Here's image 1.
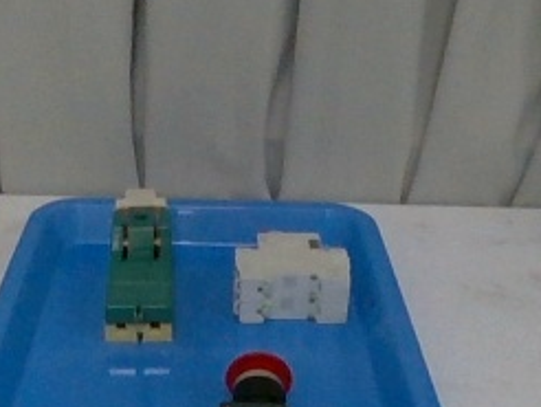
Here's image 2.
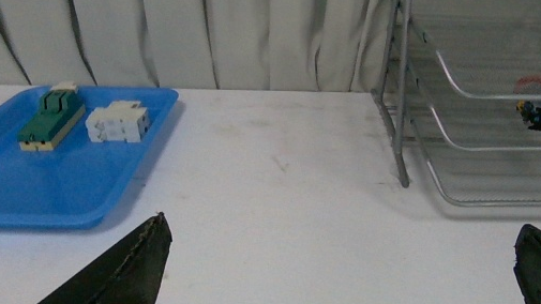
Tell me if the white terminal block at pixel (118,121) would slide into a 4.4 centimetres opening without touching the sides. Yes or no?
No

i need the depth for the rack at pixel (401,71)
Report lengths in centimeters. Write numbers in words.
Fifty-four centimetres

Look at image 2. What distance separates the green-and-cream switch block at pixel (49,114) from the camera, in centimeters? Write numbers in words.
Sixty-one centimetres

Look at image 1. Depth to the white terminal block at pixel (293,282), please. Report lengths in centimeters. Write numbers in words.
Fifty-seven centimetres

